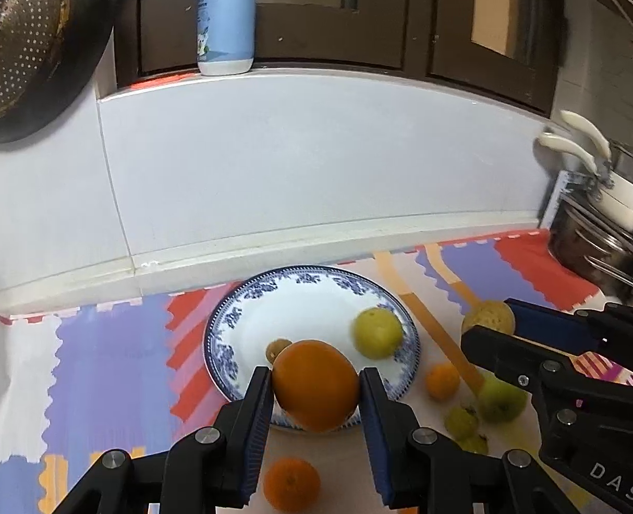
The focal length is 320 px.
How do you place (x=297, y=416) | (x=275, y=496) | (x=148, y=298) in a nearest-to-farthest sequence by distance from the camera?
(x=297, y=416) → (x=275, y=496) → (x=148, y=298)

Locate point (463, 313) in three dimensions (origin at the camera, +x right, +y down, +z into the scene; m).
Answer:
(0.186, 0.067, 0.370)

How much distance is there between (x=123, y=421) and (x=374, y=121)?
41.2 centimetres

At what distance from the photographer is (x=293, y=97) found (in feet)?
1.006

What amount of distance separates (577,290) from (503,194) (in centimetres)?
22.0

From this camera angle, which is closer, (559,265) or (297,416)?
(297,416)

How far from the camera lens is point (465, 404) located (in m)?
0.261

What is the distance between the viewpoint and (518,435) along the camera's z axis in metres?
0.228

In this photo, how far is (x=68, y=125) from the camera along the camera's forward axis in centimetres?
22.9

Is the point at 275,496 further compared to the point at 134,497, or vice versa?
the point at 275,496

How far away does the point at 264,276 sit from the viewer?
388mm

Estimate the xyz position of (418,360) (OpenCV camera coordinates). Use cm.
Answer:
(10.1, 10.0, 29.2)

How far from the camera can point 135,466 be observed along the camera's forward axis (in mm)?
63

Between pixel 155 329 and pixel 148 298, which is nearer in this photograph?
pixel 155 329

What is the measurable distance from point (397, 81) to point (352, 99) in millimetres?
75

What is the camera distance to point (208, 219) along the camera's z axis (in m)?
0.350

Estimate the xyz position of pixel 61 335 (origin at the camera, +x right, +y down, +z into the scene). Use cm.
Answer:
(-31.0, 8.5, 29.0)

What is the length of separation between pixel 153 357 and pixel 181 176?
19.2 centimetres

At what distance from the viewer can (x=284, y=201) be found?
373 mm

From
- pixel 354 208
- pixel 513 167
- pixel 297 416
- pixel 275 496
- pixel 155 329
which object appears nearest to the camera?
pixel 297 416

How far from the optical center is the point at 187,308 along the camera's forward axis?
1.143ft

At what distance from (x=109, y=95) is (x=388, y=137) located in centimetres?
31.9

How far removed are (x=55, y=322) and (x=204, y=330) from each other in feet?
0.672
